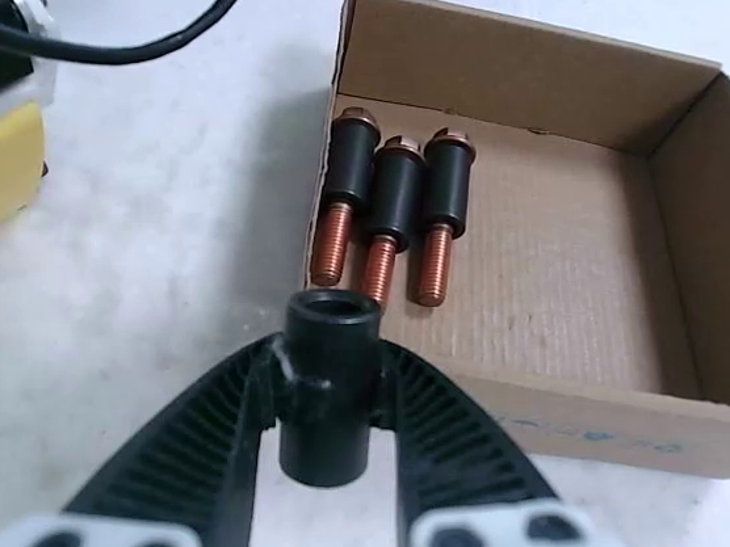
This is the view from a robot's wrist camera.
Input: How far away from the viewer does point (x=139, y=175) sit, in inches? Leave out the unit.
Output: 8.3
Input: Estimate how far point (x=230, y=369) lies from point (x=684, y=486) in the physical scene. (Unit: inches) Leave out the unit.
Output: 6.1
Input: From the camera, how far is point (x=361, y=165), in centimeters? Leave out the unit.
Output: 20.9
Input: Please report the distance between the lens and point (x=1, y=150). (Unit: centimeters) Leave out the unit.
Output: 16.5
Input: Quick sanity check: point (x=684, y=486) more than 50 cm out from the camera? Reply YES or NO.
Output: NO
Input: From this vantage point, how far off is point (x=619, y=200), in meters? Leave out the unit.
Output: 0.245
